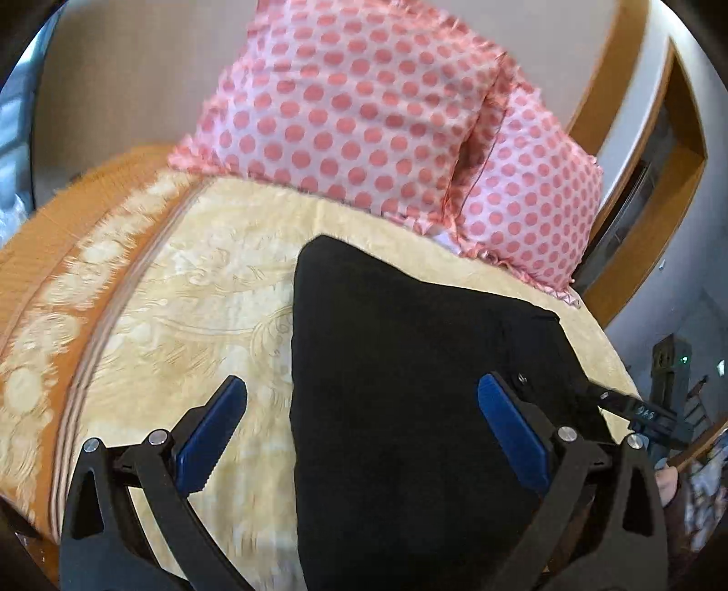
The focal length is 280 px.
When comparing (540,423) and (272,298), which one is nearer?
(540,423)

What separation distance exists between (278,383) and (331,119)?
366 mm

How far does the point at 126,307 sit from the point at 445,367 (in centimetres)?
25.2

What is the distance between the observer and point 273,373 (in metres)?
0.175

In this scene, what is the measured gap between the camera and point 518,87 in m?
0.413

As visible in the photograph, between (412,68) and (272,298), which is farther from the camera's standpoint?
(412,68)

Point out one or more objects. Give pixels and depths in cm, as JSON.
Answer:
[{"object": "yellow patterned bed", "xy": [191, 296], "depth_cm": 19.0}]

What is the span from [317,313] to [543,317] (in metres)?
0.275

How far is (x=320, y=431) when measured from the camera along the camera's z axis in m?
0.141

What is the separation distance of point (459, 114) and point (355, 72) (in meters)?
0.196

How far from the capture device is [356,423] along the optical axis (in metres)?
0.152

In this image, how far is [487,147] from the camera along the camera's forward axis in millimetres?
481

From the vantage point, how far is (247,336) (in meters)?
0.187

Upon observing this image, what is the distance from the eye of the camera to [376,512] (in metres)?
0.114

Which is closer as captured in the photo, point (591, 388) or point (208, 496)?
point (208, 496)

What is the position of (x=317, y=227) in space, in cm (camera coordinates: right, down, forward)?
(-5.7, -8.6, 33.9)

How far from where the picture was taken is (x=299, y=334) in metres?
0.181

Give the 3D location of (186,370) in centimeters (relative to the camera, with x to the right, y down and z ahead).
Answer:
(-11.1, 4.7, 14.7)
